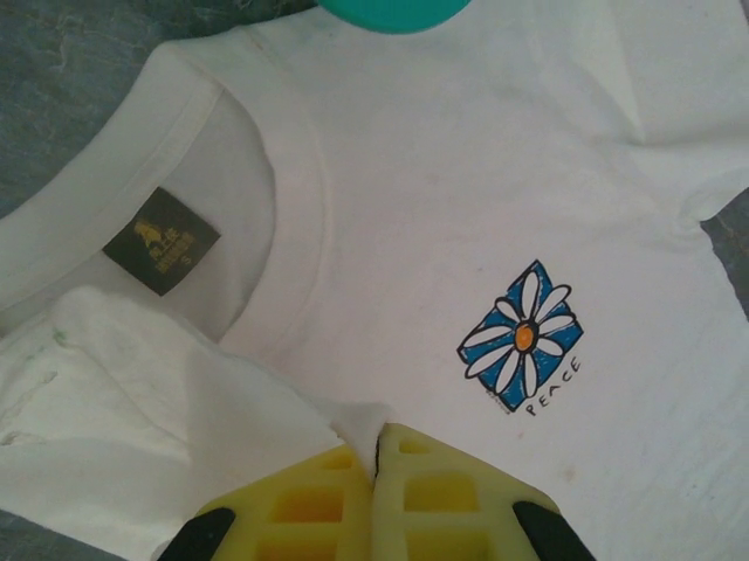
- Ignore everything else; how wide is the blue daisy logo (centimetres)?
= 8.2
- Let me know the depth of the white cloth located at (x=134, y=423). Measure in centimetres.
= 19.3
